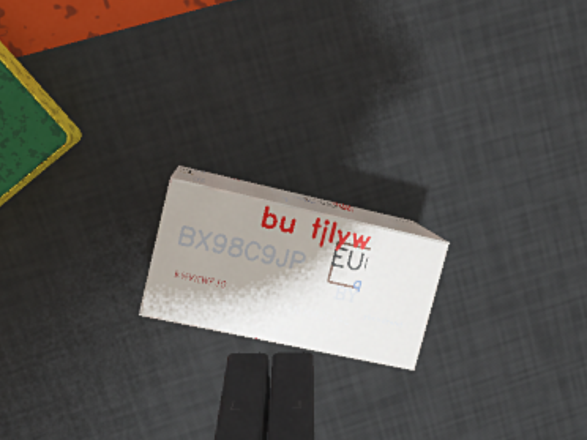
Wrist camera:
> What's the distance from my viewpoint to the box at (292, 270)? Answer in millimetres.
The box at (292, 270) sits about 242 mm away.
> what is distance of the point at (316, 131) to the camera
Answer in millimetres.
The camera is 285 mm from the point at (316, 131).
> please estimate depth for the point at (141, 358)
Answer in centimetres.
It's roughly 29.2 cm from the lens.
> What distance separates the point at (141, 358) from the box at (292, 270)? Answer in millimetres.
Approximately 88 mm.
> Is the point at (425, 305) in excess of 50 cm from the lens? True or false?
false
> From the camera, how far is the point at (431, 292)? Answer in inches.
It's about 9.8 in away.
